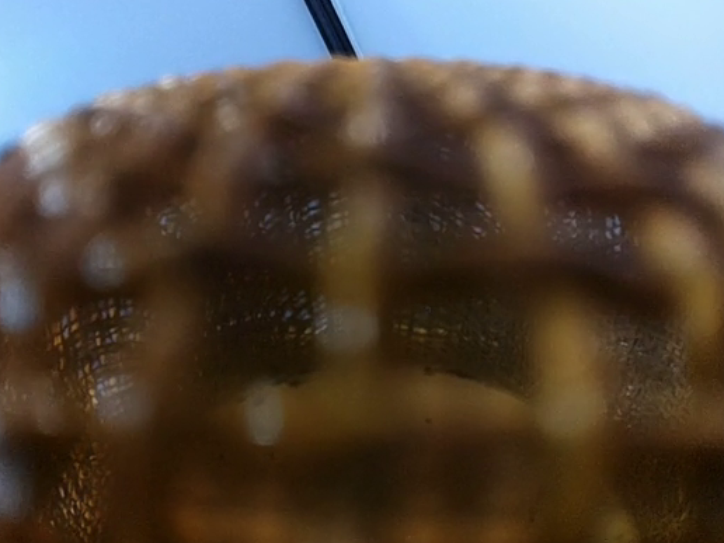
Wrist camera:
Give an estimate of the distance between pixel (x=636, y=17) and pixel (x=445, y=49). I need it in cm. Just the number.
27.9

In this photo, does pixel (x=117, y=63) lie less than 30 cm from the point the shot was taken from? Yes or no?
No.

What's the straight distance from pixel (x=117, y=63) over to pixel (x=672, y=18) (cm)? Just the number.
67.7

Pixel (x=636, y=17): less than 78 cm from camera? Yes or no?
Yes.

